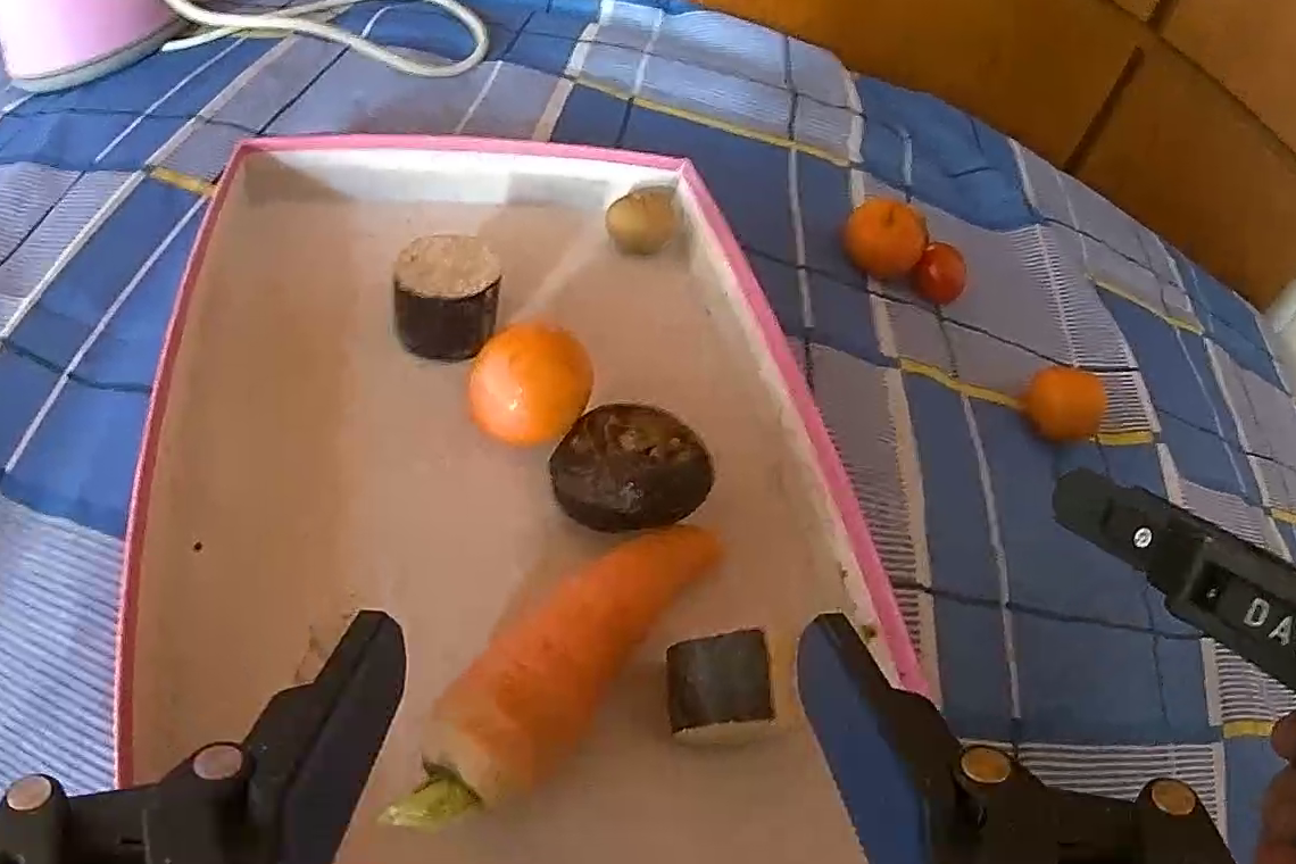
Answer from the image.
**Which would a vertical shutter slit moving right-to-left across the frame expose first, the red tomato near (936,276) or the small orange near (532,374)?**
the red tomato

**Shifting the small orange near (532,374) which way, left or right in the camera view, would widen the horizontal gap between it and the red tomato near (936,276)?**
left

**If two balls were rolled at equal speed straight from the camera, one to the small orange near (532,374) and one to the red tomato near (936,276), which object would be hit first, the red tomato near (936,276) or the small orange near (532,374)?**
the small orange

